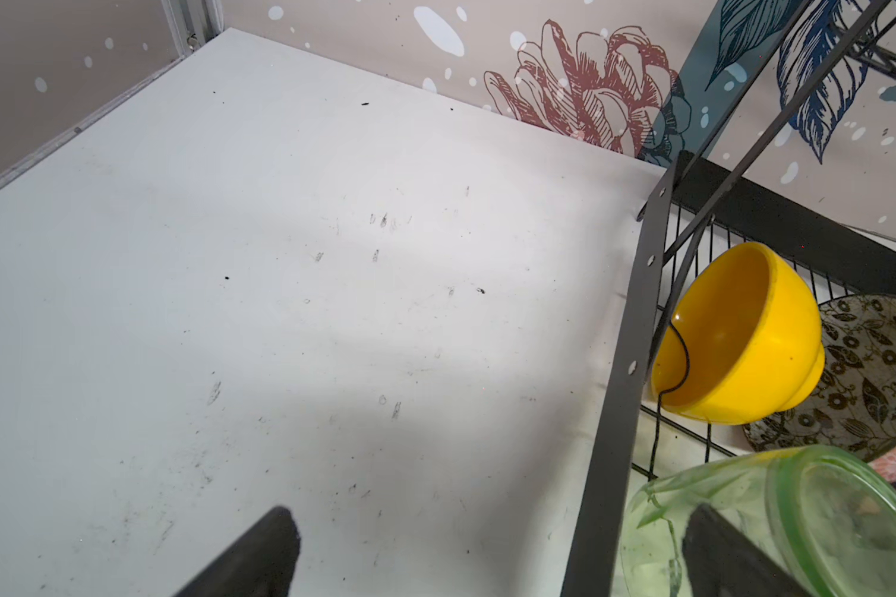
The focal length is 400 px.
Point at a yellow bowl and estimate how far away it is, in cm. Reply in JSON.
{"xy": [781, 357], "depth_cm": 20.5}
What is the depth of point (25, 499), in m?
0.177
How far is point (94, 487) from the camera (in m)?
0.185
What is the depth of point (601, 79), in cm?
47.8
